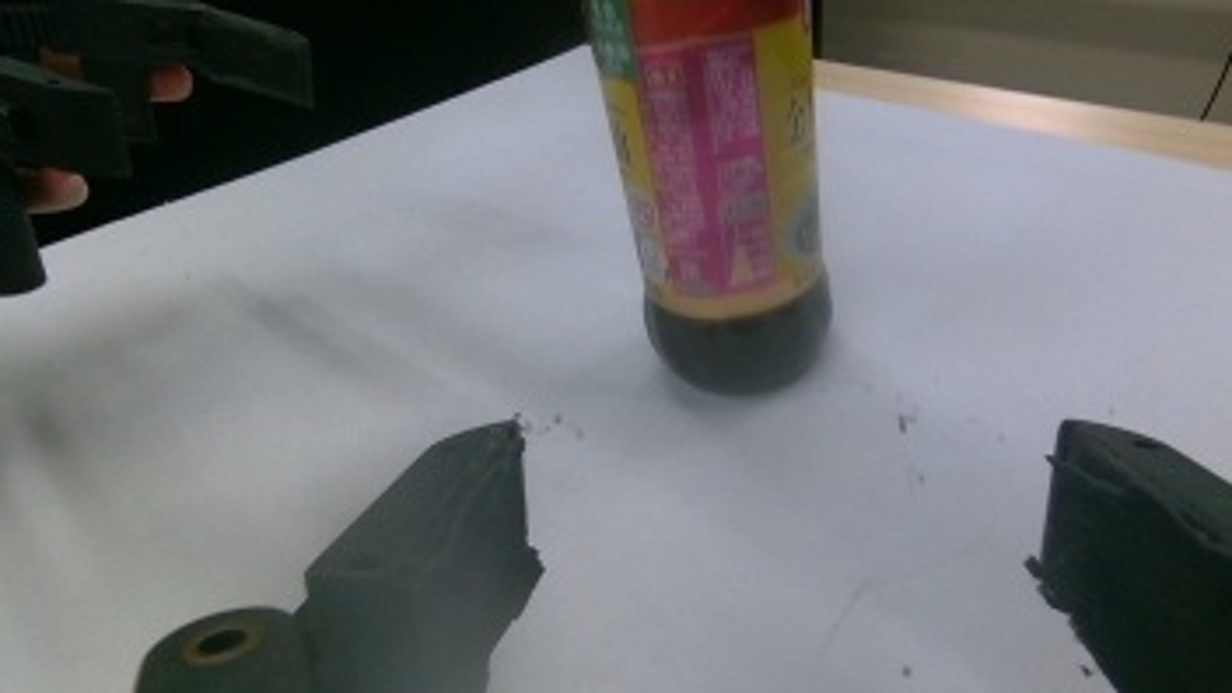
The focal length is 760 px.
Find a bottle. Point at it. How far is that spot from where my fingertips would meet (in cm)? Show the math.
Where the fingertips would meet: at (776, 463), depth: about 11.2 cm
Bottle: at (726, 194), depth: about 21.2 cm
Forward = object depth - fingertip depth = 21.2 - 11.2 = 10.0 cm
Right of the fingertips: about -0.6 cm
Down from the fingertips: about -6.9 cm
Distance = sqrt(forward^2 + right^2 + down^2) = sqrt(10.0^2 + (-0.6)^2 + (-6.9)^2) = 12.2 cm
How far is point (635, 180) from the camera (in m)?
0.219
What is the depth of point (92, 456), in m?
0.285
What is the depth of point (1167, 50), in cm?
123.7
